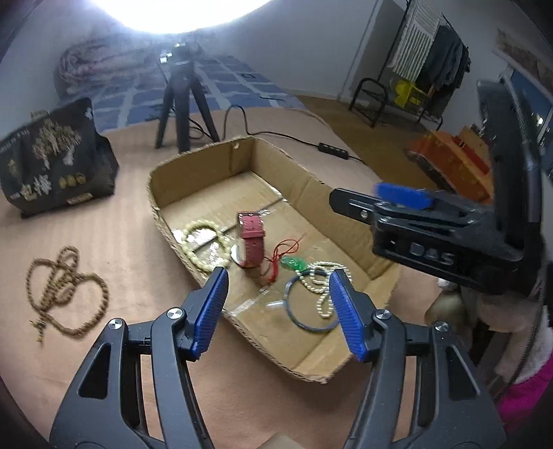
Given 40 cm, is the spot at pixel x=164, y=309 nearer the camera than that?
yes
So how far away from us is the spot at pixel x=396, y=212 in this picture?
approximately 9.9 cm
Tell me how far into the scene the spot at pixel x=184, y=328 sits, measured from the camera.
approximately 7.1 cm
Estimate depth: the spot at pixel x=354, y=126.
approximately 147.6 cm
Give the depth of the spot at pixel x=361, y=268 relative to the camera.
approximately 25.0 cm
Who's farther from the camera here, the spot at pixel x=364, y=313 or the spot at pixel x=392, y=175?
the spot at pixel x=392, y=175
